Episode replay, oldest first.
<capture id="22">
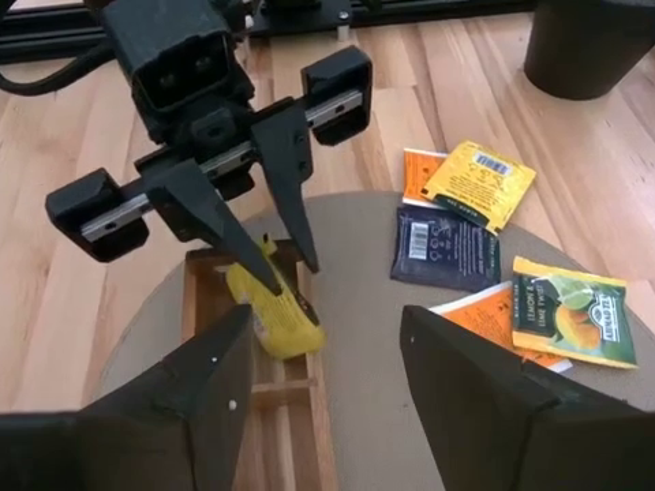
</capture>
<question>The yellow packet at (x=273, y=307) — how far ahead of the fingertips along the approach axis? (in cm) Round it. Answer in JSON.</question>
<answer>{"value_cm": 12}</answer>
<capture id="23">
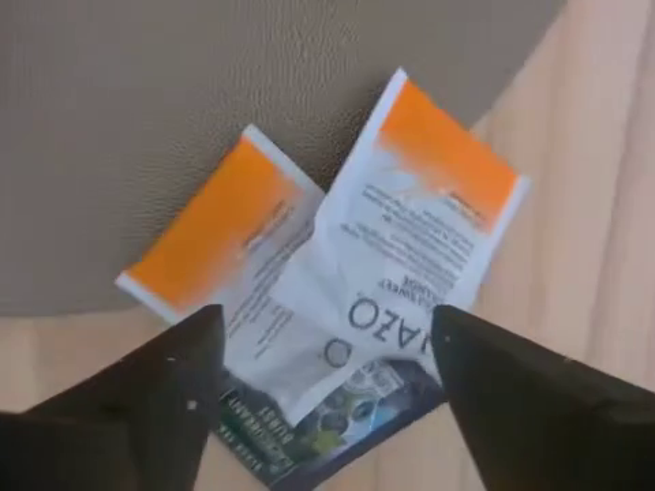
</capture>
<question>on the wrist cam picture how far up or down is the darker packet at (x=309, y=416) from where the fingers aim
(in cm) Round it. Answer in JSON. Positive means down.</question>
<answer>{"down_cm": 5}</answer>
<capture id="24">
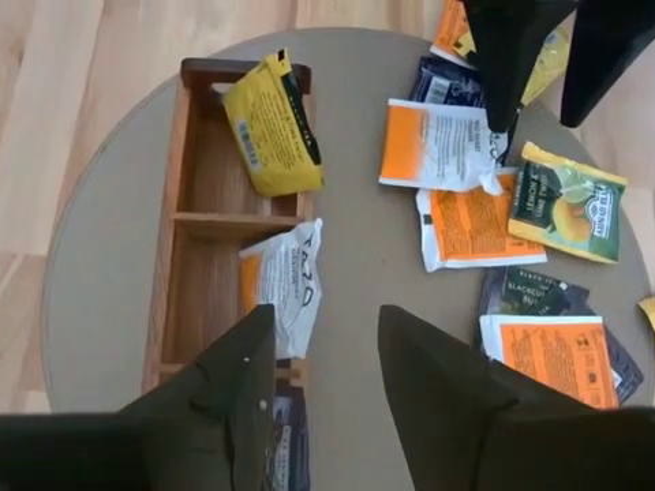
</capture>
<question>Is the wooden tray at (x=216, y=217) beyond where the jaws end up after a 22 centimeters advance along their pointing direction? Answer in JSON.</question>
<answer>{"value": false}</answer>
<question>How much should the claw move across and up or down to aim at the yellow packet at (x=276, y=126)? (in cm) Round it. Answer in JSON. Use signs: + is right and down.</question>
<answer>{"right_cm": -2, "down_cm": -4}</answer>
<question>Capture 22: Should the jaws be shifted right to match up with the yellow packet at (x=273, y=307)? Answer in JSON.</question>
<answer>{"value": false}</answer>
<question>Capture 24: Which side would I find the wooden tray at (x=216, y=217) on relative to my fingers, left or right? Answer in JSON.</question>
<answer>{"value": "left"}</answer>
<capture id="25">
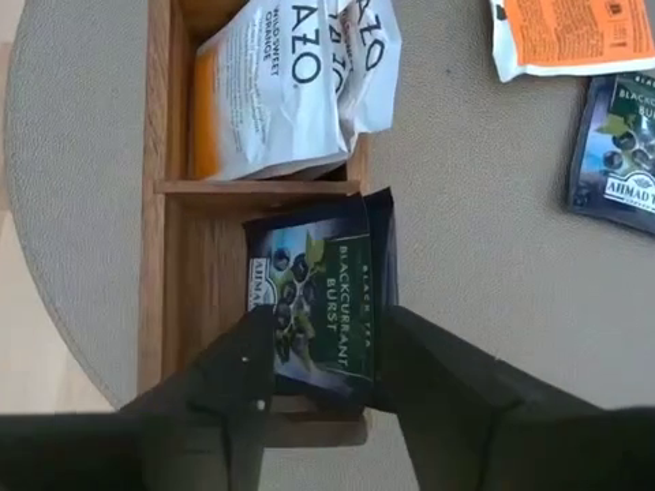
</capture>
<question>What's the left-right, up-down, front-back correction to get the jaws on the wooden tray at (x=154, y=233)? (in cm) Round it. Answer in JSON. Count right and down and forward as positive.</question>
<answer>{"right_cm": -6, "down_cm": -1, "forward_cm": 5}</answer>
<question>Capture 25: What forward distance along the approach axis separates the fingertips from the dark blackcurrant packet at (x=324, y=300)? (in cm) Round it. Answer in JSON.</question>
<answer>{"value_cm": 3}</answer>
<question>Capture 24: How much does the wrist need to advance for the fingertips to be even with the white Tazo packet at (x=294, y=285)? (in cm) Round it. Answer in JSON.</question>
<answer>{"value_cm": 9}</answer>
